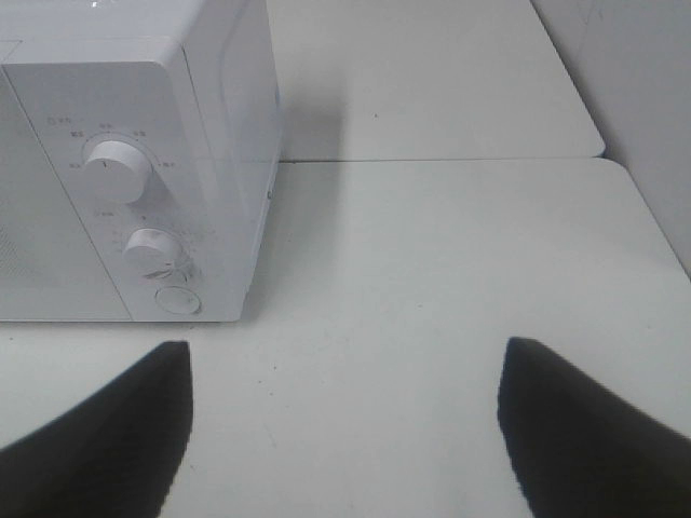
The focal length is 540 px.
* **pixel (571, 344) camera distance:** 44.6 centimetres
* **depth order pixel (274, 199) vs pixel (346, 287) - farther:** pixel (274, 199)
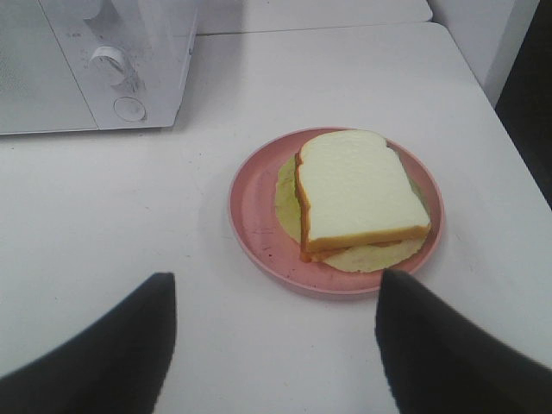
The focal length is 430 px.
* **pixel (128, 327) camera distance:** 8.6 centimetres
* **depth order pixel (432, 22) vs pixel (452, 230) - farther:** pixel (432, 22)
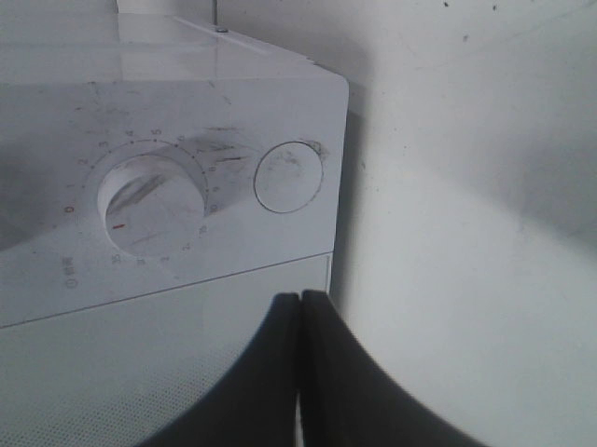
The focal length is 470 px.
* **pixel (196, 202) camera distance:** 18.0 centimetres
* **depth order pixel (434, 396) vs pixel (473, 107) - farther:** pixel (434, 396)
